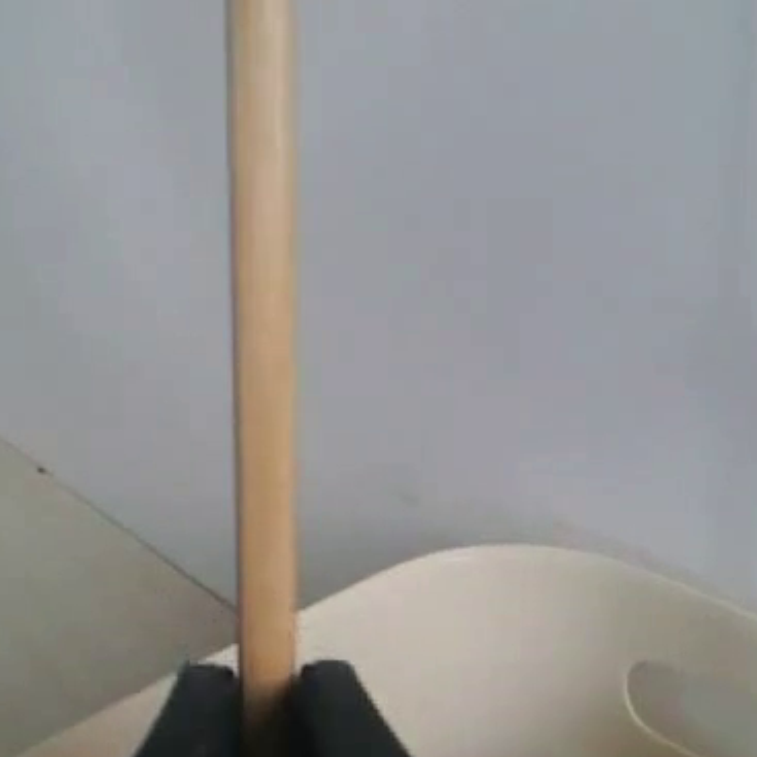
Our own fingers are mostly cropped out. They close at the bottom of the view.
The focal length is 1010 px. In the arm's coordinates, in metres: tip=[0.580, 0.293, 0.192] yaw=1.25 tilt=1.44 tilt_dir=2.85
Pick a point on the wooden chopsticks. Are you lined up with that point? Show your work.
Wooden chopsticks: at (262, 310)
Where the gripper would land if lowered vertically: (265, 739)
Error right in the picture ≈ 0.006 m
Error up in the picture ≈ 0.006 m
Picture right, in the arm's axes = (cos(yaw), sin(yaw)) = (cos(1.25), sin(1.25)) = (0.315, 0.949)
Picture up, in the arm's axes = (-sin(yaw), cos(yaw)) = (-0.949, 0.315)
Move = error right · picture right + error up · picture up = 0.006 · (0.315, 0.949) + 0.006 · (-0.949, 0.315) = (-0.004, 0.008) m
New position = tip + move = (0.580, 0.293) + (-0.004, 0.008) = (0.576, 0.301) m
Length of the move = √((-0.004)² + 0.008²) = 0.009 m
Lined up (within 0.02 m)? 0.009 < 0.02, so yes
